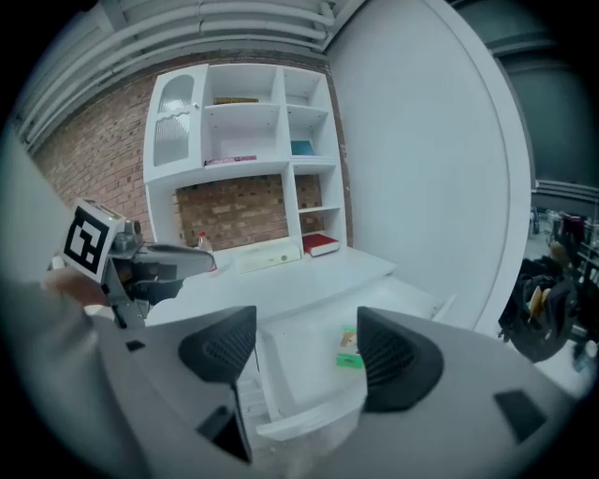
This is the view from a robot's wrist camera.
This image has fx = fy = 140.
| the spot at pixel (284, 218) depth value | 1.01 meters |
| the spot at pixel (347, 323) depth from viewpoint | 0.44 meters |
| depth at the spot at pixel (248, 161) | 0.59 meters |
